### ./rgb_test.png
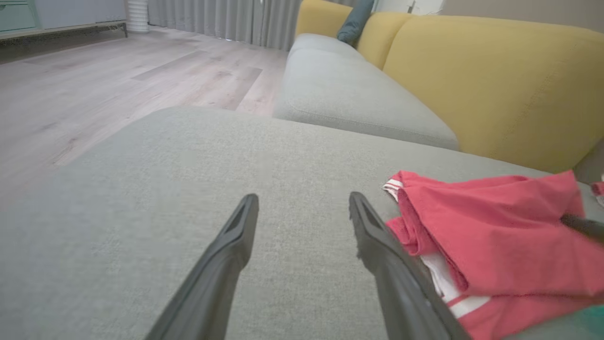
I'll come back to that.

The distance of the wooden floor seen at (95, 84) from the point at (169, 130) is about 148.7 centimeters.
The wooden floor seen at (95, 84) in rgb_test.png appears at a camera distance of 130.9 centimeters.
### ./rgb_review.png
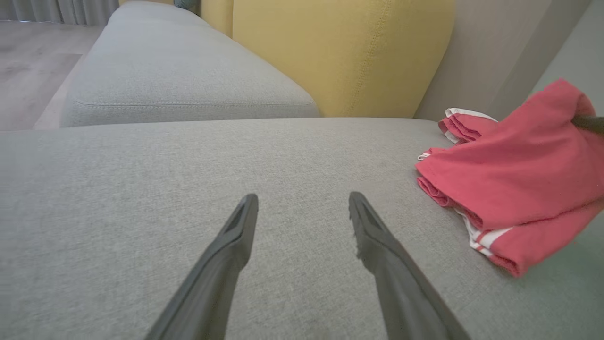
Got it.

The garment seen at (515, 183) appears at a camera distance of 22.6 centimeters.
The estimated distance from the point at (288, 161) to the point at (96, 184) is 17.1 centimeters.
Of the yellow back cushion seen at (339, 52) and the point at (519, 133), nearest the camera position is the point at (519, 133).
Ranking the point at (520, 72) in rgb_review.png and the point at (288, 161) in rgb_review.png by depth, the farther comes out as the point at (520, 72) in rgb_review.png.
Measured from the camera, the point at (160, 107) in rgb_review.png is 43.4 centimeters away.
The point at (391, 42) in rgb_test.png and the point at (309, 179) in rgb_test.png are 162.6 centimeters apart.
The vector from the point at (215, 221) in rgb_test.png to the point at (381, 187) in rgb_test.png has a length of 20.5 centimeters.
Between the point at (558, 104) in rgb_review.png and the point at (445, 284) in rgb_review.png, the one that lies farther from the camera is the point at (558, 104) in rgb_review.png.
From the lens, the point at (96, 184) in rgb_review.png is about 18.1 centimeters away.
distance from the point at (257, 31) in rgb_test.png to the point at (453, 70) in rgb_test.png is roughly 326.1 centimeters
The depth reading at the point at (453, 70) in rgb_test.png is 83.4 centimeters.
